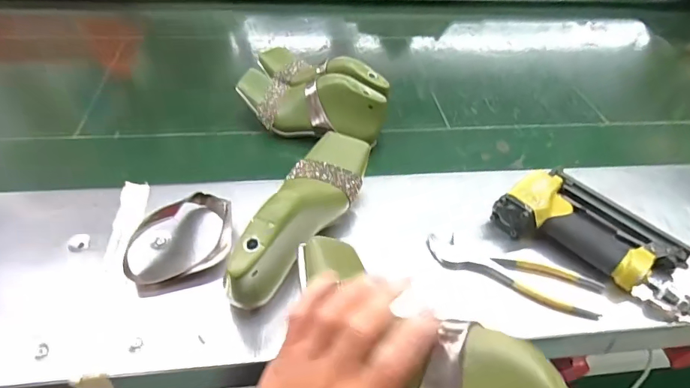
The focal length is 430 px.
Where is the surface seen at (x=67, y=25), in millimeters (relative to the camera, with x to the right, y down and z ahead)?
(-756, -458, 1159)

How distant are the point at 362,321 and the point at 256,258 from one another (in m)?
0.161

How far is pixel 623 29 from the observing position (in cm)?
110.9

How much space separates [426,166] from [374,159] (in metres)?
0.091

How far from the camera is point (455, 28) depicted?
106.8 centimetres

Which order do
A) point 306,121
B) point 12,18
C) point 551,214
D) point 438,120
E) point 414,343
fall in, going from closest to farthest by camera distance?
point 414,343 < point 551,214 < point 306,121 < point 438,120 < point 12,18

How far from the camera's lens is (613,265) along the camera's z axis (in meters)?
0.493

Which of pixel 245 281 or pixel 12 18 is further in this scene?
pixel 12 18

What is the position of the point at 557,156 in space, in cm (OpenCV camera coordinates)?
(35.6, -6.3, 72.4)

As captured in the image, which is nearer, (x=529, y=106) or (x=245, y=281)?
(x=245, y=281)

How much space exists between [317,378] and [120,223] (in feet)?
1.161

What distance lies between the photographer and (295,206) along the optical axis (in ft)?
1.382

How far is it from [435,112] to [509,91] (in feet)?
0.673

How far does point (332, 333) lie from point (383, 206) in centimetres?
31.5

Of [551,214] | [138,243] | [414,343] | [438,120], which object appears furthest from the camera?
[438,120]

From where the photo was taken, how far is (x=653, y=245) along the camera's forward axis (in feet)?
1.699

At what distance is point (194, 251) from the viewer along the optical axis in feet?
1.712

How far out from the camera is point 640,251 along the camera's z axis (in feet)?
1.625

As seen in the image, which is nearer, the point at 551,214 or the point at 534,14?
the point at 551,214

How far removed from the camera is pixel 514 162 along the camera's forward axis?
706mm

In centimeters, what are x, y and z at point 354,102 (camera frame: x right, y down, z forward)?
(1.3, -14.0, 65.7)

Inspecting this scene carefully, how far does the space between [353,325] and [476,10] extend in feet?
3.866

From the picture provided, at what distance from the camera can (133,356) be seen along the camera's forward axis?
1.313 ft
